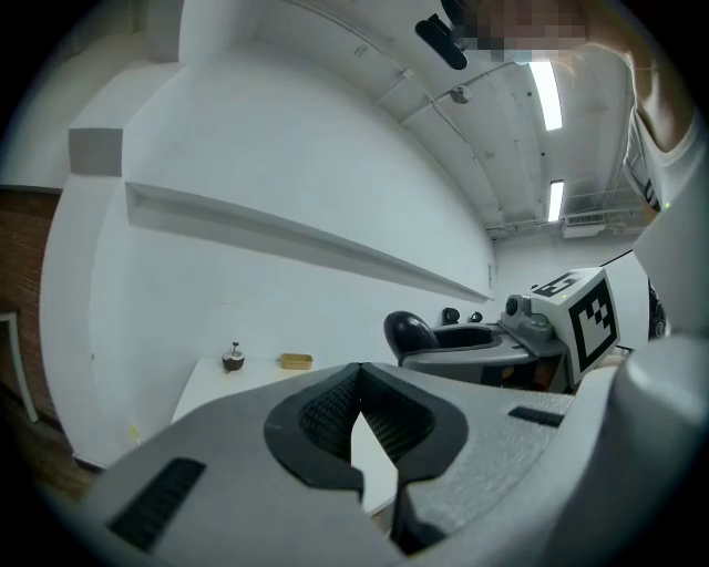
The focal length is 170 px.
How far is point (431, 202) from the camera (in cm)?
165.1
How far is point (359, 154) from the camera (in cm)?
107.0
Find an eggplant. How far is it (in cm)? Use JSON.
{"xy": [410, 331], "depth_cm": 13.2}
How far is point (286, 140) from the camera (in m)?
0.75
